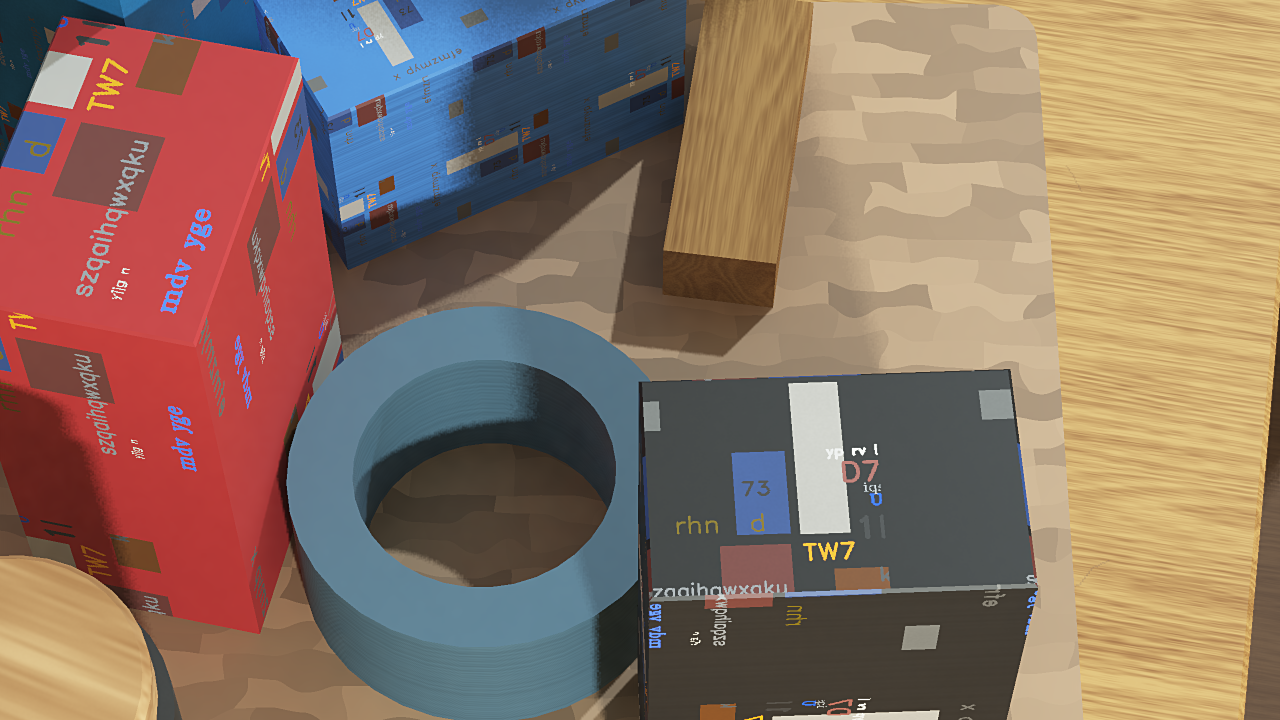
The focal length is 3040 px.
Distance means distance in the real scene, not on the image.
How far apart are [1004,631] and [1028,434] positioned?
199 millimetres

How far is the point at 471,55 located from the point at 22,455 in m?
0.185

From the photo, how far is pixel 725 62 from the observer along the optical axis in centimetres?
98.4

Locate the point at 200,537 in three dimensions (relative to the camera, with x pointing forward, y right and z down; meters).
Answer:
(0.855, -0.124, 0.050)

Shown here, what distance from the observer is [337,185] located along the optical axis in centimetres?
93.0

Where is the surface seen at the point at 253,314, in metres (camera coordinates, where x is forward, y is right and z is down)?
(0.819, -0.104, -0.012)

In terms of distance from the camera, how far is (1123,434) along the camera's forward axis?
938 millimetres

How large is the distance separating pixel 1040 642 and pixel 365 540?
203mm

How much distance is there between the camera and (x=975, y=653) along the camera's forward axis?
2.479 feet

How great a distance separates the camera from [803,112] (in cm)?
100.4

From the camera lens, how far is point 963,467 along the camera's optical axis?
0.744 meters

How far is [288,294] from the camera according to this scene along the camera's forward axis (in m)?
0.855

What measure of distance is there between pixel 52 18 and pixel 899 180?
0.949 feet

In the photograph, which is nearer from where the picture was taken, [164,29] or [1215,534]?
[164,29]

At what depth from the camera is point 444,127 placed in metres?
0.935

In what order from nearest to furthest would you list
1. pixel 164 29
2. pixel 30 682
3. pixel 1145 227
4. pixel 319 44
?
pixel 30 682, pixel 164 29, pixel 319 44, pixel 1145 227
